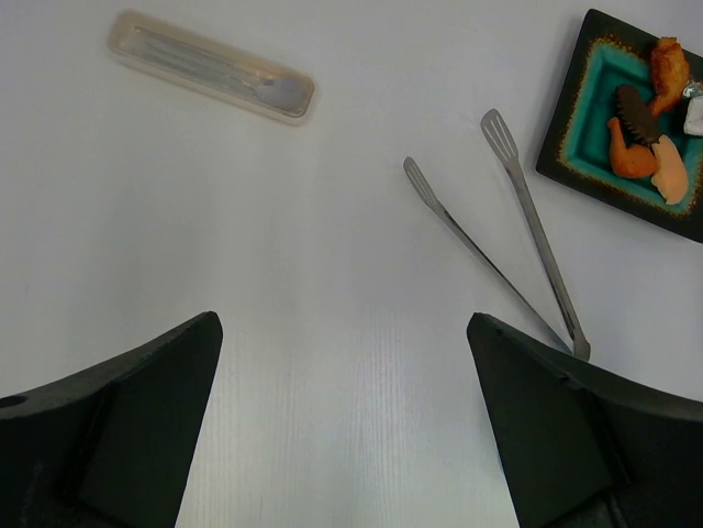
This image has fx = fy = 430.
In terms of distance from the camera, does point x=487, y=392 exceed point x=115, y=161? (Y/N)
N

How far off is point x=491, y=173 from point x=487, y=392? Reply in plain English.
The distance from point x=487, y=392 to point x=491, y=173 is 36.7 centimetres.

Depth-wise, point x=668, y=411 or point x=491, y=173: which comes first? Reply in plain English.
Between point x=668, y=411 and point x=491, y=173, the one that comes first in depth is point x=668, y=411.

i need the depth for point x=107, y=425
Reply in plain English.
Point x=107, y=425 is at a depth of 7.9 centimetres.

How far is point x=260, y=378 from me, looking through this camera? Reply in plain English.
Along the camera's viewing axis, point x=260, y=378 is 40.2 centimetres out.

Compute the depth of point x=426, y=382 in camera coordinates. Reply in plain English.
Point x=426, y=382 appears at a camera distance of 42.2 centimetres.

